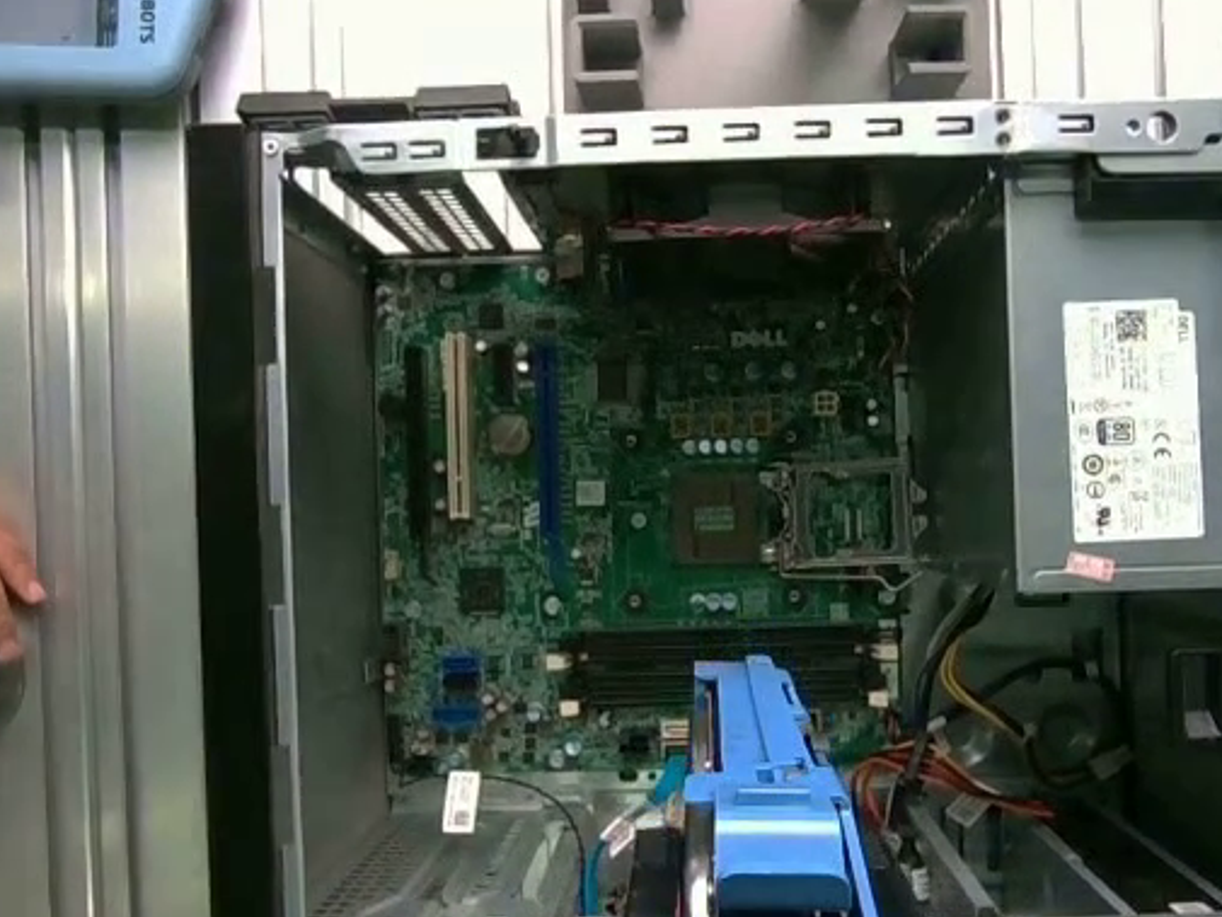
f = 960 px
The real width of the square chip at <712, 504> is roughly 0.04 m.
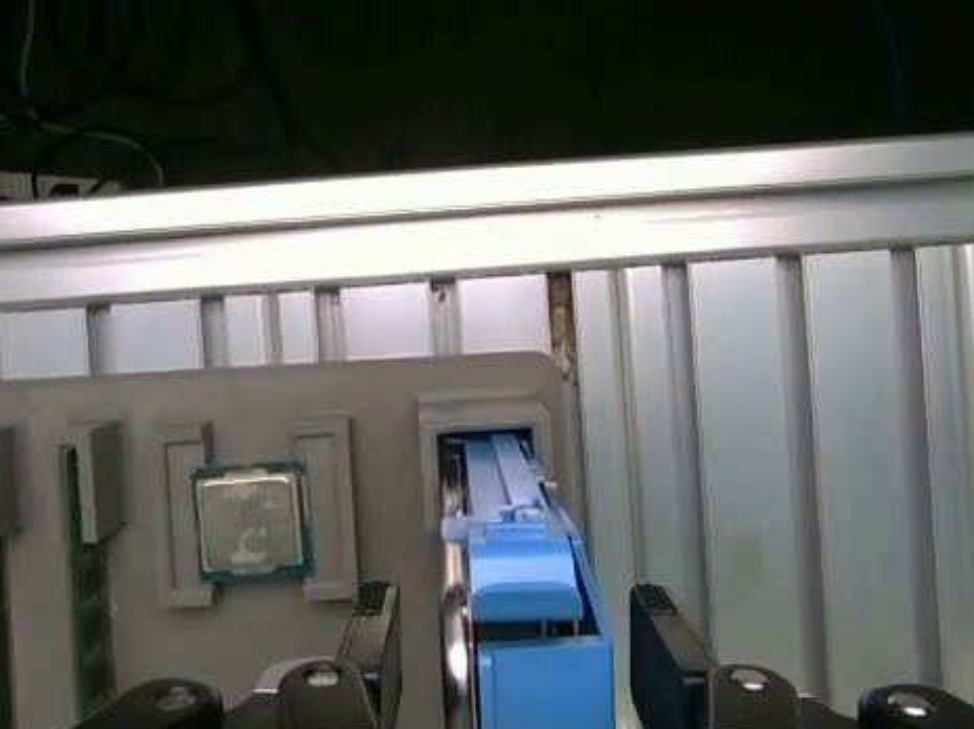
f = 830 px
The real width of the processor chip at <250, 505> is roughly 0.04 m.
